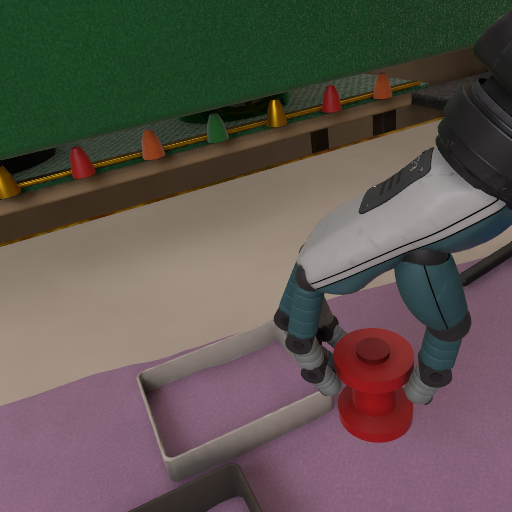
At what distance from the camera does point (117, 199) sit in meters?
1.664

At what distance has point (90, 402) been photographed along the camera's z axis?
19.83 inches

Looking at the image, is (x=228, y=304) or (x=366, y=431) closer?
(x=366, y=431)

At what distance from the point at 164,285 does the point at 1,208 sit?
1.578 ft

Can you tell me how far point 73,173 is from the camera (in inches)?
37.35

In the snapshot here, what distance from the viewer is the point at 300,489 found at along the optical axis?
0.385m

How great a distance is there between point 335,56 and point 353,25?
73 millimetres

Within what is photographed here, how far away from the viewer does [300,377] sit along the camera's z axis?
0.486 m

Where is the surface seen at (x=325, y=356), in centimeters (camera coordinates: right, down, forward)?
(4.3, 6.2, 29.5)

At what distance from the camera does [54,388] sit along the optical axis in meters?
0.530

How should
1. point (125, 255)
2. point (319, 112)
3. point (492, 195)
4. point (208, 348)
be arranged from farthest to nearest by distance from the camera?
point (319, 112)
point (125, 255)
point (208, 348)
point (492, 195)

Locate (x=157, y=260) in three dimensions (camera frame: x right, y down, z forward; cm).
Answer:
(-15.5, 0.7, 75.8)

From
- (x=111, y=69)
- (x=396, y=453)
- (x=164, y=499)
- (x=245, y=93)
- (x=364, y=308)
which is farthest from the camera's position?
(x=245, y=93)

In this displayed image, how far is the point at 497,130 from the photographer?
186 millimetres

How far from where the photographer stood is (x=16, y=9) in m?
0.785

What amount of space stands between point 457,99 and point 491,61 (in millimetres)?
19

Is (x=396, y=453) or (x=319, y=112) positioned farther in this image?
(x=319, y=112)

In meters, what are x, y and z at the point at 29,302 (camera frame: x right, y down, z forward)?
(-0.330, 0.068, 0.701)

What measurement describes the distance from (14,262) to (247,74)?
22.60 inches

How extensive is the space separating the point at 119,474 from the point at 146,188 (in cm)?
136.5

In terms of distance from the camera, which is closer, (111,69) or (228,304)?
(228,304)

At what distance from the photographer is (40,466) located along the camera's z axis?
441 millimetres

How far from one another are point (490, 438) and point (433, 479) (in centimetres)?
6.6
